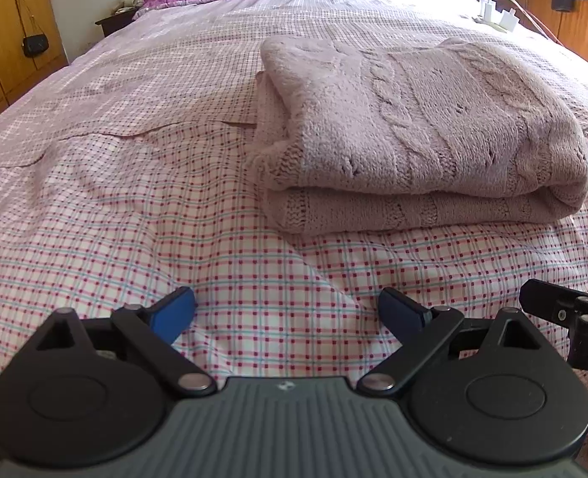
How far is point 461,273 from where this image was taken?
144mm

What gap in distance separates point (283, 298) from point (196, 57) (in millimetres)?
391

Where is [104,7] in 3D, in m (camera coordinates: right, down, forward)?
(-1.403, -1.678, 1.519)

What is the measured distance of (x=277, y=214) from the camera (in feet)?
0.454

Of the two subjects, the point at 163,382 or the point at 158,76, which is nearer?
the point at 163,382

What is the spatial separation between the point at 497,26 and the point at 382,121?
925mm

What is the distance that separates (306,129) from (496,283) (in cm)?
12.3

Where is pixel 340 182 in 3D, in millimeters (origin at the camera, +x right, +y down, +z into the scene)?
(18, -22, 121)

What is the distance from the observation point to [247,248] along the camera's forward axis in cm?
15.2

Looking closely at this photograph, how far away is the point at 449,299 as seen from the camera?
0.455 feet

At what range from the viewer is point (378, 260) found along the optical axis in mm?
150

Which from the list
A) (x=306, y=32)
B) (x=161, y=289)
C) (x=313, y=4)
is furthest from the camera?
(x=313, y=4)

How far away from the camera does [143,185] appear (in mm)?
183

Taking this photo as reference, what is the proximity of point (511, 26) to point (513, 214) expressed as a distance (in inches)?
36.22

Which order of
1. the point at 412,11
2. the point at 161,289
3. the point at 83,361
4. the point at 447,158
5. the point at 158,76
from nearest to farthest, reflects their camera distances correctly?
the point at 83,361
the point at 447,158
the point at 161,289
the point at 158,76
the point at 412,11

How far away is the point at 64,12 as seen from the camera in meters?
1.448

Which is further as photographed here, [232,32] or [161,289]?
[232,32]

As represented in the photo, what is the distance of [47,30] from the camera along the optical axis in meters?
1.406

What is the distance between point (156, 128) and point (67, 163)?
8.2 cm

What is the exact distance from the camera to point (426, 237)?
156 millimetres

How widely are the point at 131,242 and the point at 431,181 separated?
152 mm

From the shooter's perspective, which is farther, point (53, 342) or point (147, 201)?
point (147, 201)

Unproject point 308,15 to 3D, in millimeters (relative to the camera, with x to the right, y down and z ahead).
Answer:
(32, -452, 523)
